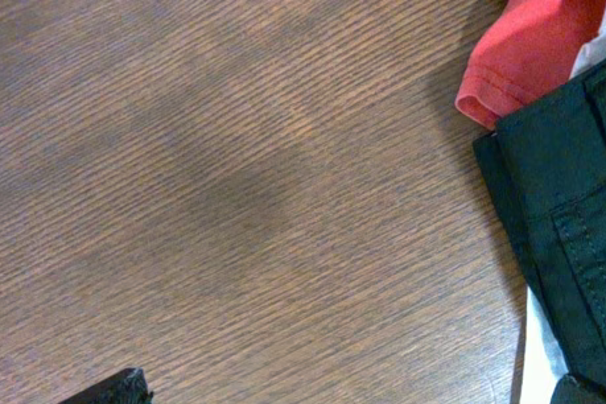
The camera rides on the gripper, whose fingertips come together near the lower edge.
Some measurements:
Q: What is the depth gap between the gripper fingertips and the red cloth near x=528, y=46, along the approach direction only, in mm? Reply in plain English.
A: The red cloth near x=528, y=46 is 124 mm ahead.
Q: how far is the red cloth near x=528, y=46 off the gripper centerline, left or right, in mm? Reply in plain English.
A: My estimate is 74 mm right.
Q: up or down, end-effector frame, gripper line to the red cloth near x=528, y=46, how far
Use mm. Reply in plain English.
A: Jog 69 mm up.
